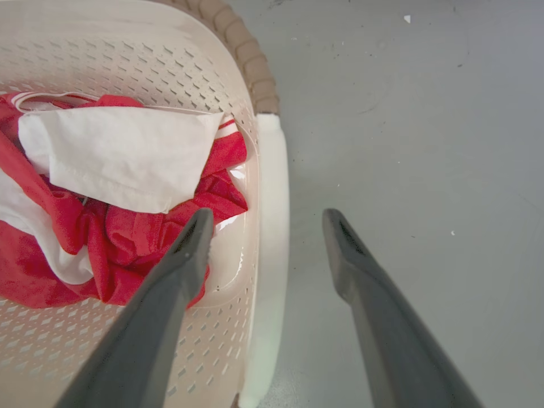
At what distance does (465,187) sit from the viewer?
0.244 meters

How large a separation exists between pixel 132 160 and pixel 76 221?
0.065m

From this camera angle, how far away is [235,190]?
25.7 cm

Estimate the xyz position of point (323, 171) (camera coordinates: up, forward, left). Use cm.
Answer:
(3.0, 25.6, -4.6)

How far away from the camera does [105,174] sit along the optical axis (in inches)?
8.59

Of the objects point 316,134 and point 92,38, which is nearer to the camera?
point 92,38

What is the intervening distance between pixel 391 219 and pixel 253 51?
0.603ft

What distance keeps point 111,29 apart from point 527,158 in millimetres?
334

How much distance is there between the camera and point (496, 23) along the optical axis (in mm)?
237

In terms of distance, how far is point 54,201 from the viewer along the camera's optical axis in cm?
20.0

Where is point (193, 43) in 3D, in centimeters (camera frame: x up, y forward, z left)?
(9.7, 16.6, 4.8)

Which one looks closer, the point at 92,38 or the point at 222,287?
the point at 92,38

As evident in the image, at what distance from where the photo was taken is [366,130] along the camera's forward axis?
25.2 cm

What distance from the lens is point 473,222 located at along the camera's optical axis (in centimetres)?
24.4

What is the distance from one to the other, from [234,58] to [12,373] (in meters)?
0.269

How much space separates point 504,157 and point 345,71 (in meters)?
0.155

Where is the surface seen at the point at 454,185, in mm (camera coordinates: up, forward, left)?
(16, 245, -157)

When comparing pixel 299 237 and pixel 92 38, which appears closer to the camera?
pixel 92 38

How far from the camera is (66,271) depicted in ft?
0.736

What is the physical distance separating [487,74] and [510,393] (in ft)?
0.923

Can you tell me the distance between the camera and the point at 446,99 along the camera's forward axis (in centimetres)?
24.4
